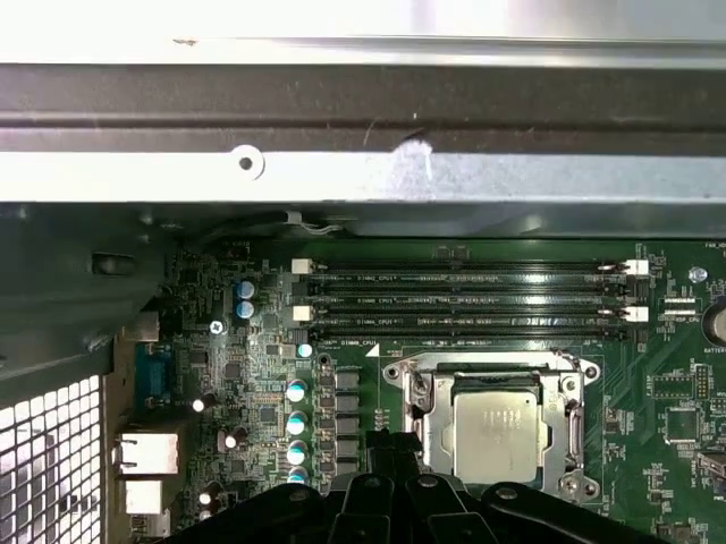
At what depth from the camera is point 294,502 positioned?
3.67 inches

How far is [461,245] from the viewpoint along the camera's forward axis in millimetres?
211

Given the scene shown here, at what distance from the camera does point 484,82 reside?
0.06 meters

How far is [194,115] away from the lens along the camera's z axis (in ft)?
0.20

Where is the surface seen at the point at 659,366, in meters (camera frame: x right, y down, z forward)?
(0.143, 0.043, 0.213)

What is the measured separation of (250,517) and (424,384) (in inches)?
5.05

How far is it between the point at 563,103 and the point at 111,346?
183 millimetres

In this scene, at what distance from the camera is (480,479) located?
0.20 metres

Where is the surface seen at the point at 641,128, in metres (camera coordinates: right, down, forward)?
(0.039, -0.021, 0.062)

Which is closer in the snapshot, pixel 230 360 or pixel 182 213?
pixel 182 213

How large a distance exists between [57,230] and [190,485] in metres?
0.15

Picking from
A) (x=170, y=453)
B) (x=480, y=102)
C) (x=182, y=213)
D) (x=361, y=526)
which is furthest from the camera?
(x=170, y=453)

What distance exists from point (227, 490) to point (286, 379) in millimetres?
59

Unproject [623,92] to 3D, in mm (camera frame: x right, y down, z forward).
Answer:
(36, -25, 61)

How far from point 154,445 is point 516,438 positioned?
156 mm

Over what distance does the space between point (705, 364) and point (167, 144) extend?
25.2cm

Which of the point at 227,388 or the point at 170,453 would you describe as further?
the point at 227,388

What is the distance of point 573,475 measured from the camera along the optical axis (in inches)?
8.12

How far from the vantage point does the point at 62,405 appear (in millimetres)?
150

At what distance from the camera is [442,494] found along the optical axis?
10.0 cm

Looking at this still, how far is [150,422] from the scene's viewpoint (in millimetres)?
191

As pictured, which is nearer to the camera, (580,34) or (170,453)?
(170,453)

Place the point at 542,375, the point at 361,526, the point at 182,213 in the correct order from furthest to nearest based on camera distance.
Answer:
the point at 542,375 → the point at 182,213 → the point at 361,526
